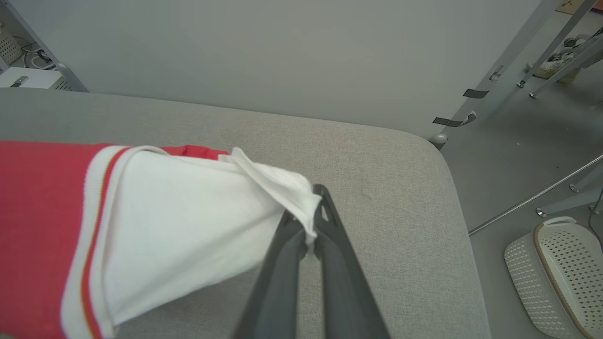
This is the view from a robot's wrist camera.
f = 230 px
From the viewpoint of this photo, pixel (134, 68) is twenty-six inches away.
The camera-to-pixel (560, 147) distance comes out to thirty-eight inches.
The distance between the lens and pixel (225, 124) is seventeen inches.
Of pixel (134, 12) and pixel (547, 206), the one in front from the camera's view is pixel (134, 12).
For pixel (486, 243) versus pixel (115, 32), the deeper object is pixel (486, 243).
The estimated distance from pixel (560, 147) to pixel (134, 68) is sixty-five inches.
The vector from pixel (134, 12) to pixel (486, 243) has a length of forty-five inches.
